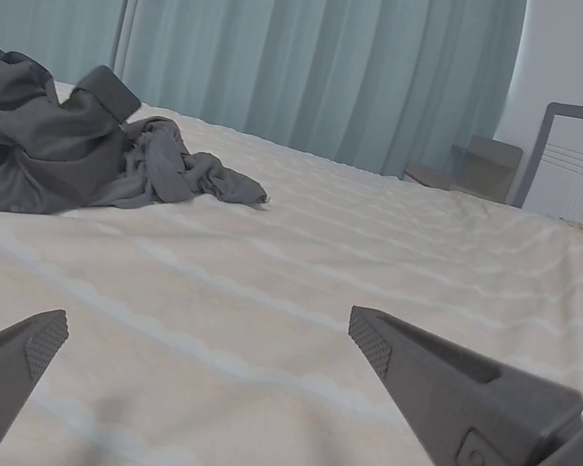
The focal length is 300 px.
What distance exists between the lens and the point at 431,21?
1077mm

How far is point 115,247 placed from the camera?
231mm

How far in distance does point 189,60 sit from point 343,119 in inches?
27.08

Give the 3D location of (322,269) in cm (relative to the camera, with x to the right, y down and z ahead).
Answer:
(3.4, 3.9, 33.3)

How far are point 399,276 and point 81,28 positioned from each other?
150.5cm

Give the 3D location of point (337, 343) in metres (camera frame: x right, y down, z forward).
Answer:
(0.037, 0.085, 0.238)

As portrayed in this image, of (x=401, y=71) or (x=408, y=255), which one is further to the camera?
(x=401, y=71)

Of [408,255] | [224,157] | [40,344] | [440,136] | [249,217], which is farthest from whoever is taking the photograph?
[440,136]

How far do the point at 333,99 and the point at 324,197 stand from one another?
0.761m

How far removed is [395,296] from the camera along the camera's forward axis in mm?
332

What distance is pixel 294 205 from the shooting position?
1.575 ft

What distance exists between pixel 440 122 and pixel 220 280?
4.648 ft

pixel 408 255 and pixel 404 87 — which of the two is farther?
pixel 404 87

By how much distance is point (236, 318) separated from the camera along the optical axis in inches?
8.80

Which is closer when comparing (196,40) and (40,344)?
(40,344)

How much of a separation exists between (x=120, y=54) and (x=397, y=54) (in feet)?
3.872

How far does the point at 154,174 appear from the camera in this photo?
1.025 ft

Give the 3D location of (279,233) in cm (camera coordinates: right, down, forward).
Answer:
(-1.4, 0.1, 37.3)

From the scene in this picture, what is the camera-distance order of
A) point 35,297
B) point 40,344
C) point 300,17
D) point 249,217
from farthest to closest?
point 300,17, point 249,217, point 35,297, point 40,344

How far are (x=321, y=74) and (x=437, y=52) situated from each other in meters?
0.542

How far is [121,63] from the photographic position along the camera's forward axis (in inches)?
39.26

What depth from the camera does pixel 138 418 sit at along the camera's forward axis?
0.130 meters

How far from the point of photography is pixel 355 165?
1.311 meters
